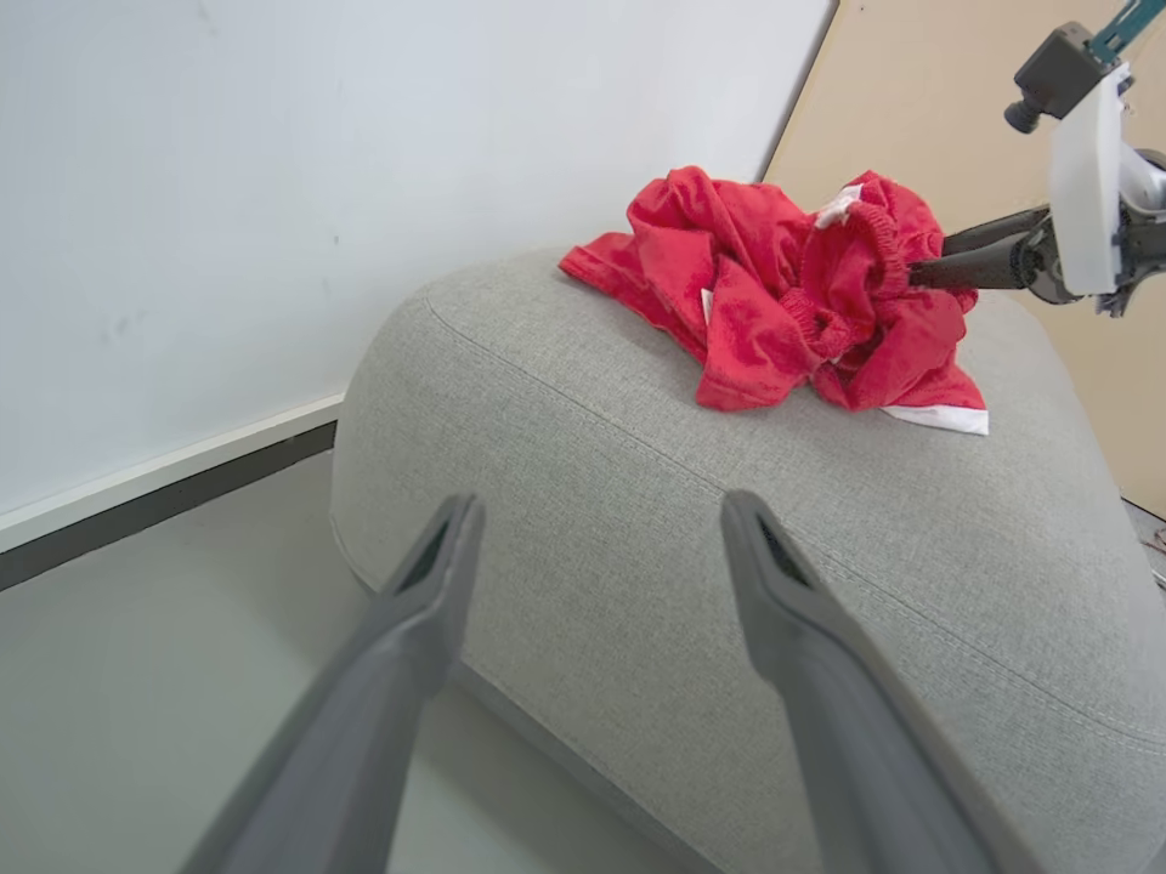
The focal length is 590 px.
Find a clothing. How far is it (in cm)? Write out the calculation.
Position in the image: (773, 283)
Endpoints: (563, 269), (971, 307)
Size in pixels = √((971 - 563)² + (307 - 269)²) = 410 px
Real size ≈ 25.5 cm
Depth = focal length · real size / size in pixels = 590 · 25.5 / 410 = 36.7 cm
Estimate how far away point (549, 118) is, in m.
0.73
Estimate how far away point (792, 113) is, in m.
1.42
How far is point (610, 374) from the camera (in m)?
0.35
